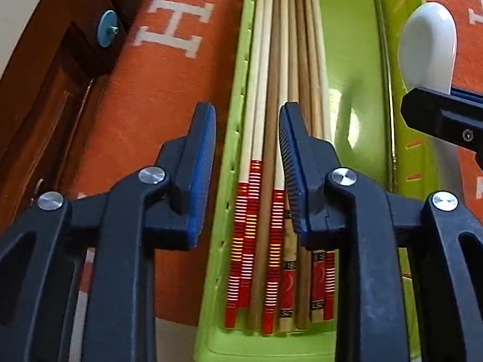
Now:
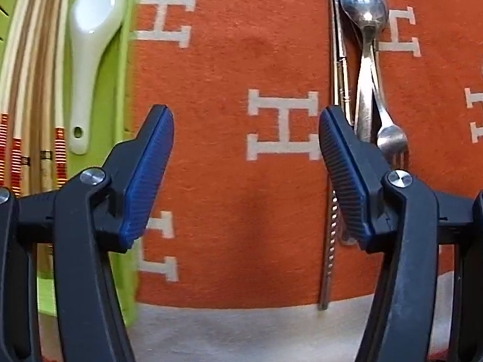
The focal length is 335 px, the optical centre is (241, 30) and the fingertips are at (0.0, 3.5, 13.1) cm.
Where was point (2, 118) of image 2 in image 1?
[253, 165]
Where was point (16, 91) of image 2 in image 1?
[273, 134]
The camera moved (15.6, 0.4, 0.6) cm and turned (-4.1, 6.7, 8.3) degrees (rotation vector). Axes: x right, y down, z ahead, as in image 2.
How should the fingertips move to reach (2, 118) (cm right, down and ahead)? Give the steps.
Match in image 1: (253, 165)
Lens distortion: too large to triangulate
Depth by eye ≈ 17.8 cm
Right of the camera ≈ -16.1 cm
Down from the camera ≈ 5.9 cm
From the fingertips = (right, down, depth) - fingertips = (-16.1, 5.9, 17.8) - (0.0, 3.5, 13.1) = (-16.1, 2.4, 4.7) cm
Between the fingers? no
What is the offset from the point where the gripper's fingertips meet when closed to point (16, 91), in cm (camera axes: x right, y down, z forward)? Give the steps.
Match in image 1: (273, 134)
Lens distortion: too large to triangulate
Depth by eye ≈ 18.8 cm
Right of the camera ≈ -15.3 cm
Down from the camera ≈ 4.2 cm
From the fingertips = (right, down, depth) - fingertips = (-15.3, 4.2, 18.8) - (0.0, 3.5, 13.1) = (-15.3, 0.7, 5.7) cm
Between the fingers? no
